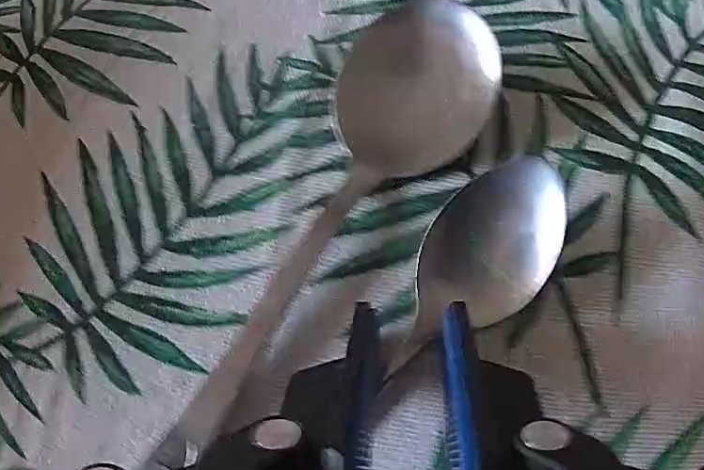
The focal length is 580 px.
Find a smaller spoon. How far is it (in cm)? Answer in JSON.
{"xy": [488, 253], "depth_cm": 13.2}
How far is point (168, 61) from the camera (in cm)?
16.9
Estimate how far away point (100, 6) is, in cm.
18.4
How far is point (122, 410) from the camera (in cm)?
12.0
